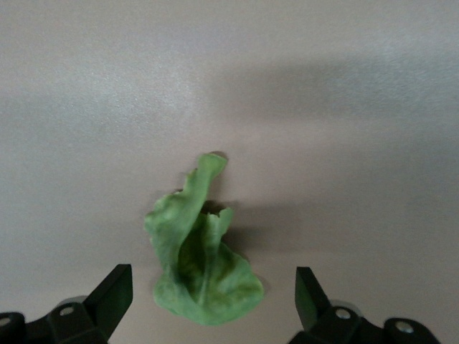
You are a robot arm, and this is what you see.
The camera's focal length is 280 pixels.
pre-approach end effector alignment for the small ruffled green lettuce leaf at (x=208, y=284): Left 0.4 cm / down 0.5 cm
